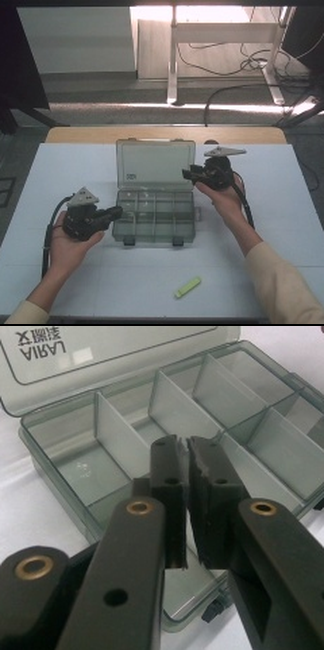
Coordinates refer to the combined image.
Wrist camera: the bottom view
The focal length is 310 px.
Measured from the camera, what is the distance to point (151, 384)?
21.3 centimetres

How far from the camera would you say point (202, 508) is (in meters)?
0.093

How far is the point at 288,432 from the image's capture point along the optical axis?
0.208 metres

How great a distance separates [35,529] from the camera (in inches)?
6.78

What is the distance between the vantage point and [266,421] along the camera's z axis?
0.216 meters

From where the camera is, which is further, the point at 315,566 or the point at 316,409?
the point at 316,409

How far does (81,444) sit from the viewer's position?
0.207 meters

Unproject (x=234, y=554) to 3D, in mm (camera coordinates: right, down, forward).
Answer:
(20, 19, 85)

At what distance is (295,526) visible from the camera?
7.2cm

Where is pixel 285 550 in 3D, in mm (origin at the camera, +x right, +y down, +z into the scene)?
(26, 13, 64)

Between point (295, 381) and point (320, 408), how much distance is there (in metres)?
0.029

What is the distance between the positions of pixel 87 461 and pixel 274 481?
0.385 feet

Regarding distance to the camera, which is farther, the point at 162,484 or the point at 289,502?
the point at 289,502

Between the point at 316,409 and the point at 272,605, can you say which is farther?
the point at 316,409

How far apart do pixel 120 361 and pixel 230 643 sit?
0.581ft

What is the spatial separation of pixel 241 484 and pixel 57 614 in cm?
5.7

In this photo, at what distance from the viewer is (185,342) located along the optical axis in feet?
0.728
